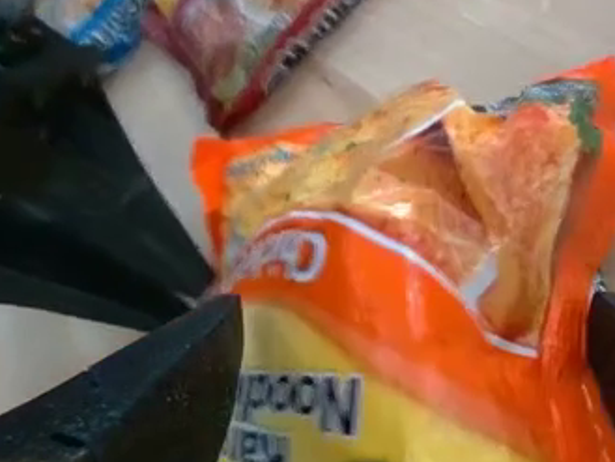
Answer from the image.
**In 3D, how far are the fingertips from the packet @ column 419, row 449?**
23 millimetres

